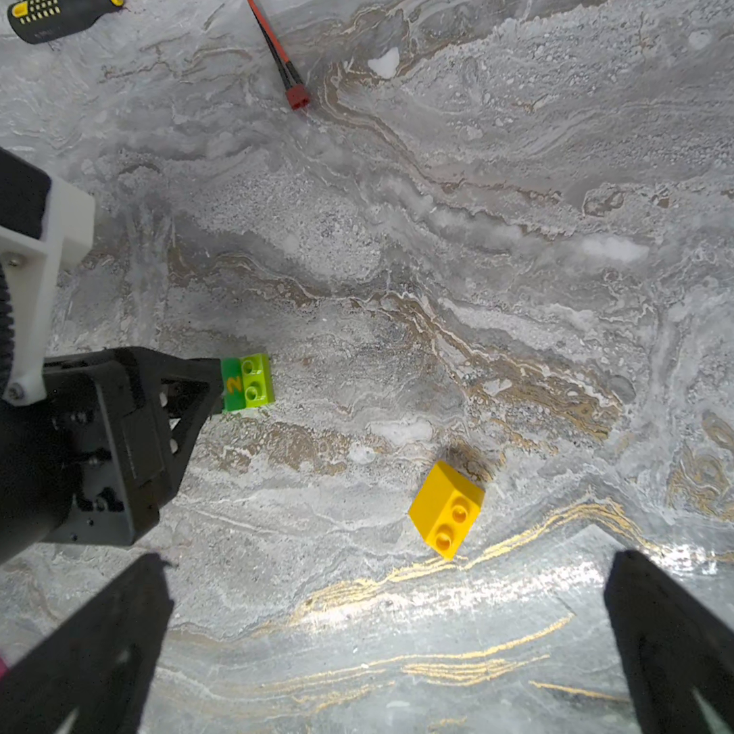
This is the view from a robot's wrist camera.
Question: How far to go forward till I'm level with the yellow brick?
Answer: About 4.4 inches

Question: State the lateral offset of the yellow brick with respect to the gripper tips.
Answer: Right: 1.0 inches

